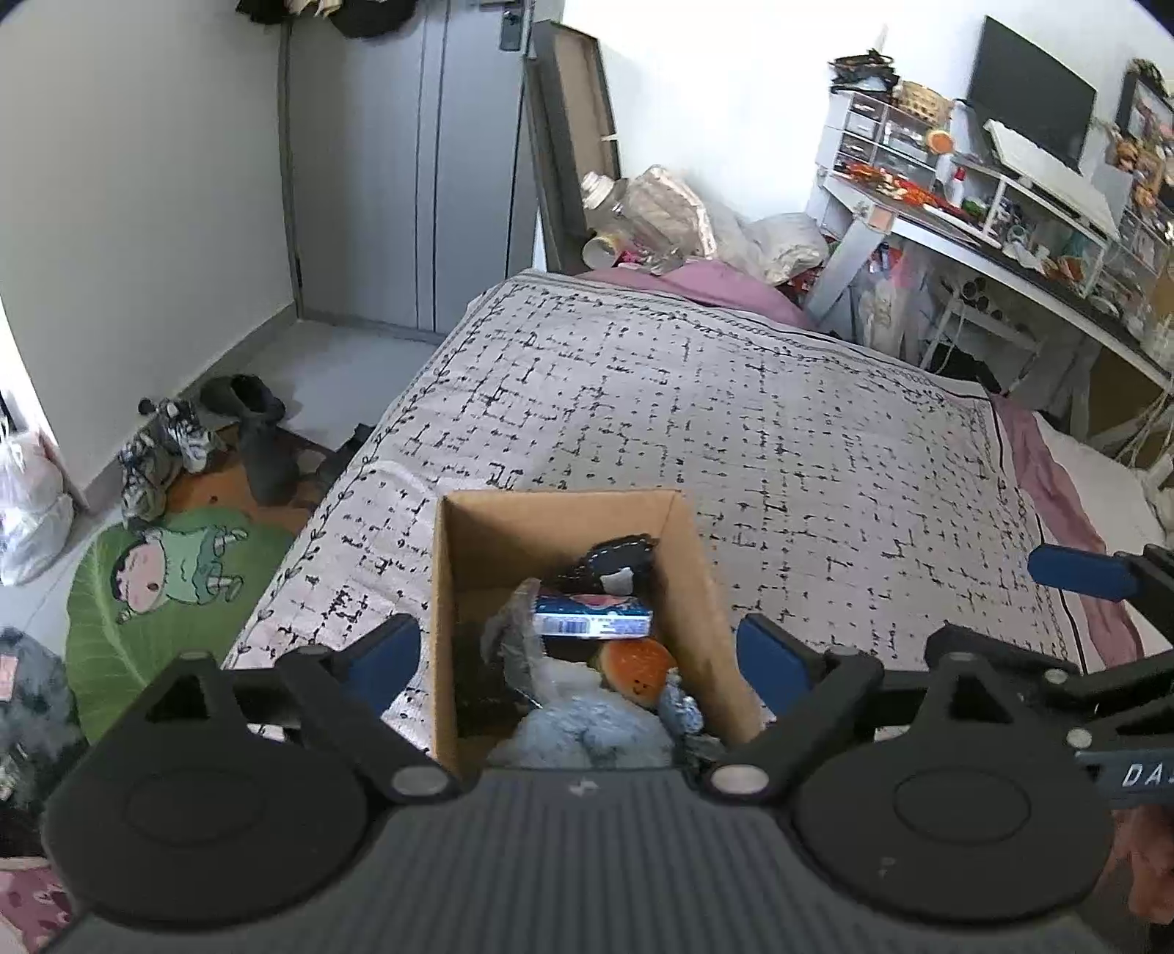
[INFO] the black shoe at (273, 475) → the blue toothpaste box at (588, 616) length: 0.94 meters
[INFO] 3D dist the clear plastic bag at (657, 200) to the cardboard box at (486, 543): 0.78 meters
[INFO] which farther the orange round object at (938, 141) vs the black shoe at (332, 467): the black shoe
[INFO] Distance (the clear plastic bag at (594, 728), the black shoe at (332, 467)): 1.01 meters
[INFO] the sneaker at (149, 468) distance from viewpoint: 0.91 meters
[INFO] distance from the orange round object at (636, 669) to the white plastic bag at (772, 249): 0.85 meters
